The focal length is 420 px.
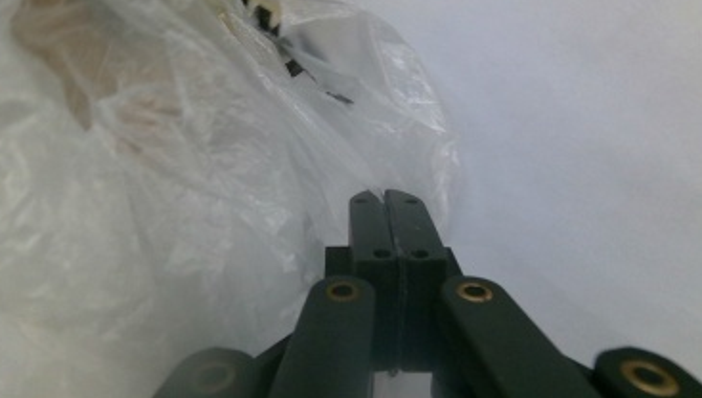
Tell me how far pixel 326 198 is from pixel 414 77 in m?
0.068

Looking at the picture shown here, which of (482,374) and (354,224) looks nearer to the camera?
(482,374)

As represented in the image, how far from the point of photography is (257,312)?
12.5 centimetres

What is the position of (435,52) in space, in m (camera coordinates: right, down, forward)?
(0.037, -0.065, 0.184)

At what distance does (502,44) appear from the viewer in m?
0.186

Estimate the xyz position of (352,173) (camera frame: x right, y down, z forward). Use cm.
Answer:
(0.1, -0.9, 15.3)

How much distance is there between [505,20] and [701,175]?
0.337 ft

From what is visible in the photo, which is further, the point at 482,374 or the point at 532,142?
the point at 532,142

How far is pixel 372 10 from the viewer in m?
0.198

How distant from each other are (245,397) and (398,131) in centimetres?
12.4

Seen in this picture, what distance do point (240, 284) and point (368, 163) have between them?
0.204 ft

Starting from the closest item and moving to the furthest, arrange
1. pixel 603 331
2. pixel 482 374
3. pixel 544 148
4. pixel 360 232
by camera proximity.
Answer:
pixel 482 374
pixel 360 232
pixel 603 331
pixel 544 148

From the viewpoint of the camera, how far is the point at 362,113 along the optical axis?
0.167 meters

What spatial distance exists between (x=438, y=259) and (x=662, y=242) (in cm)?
10.1

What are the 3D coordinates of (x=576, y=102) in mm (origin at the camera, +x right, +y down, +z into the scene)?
(91, -39, 168)

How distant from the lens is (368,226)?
95mm

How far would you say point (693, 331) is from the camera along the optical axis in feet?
0.400

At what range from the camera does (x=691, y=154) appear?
0.155m

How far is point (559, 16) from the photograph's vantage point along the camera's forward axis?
19.7cm

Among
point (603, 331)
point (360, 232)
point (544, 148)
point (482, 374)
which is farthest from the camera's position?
point (544, 148)

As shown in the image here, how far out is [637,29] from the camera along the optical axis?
0.192 meters

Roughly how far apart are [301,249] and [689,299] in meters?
0.120

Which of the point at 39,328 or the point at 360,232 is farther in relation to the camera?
the point at 39,328
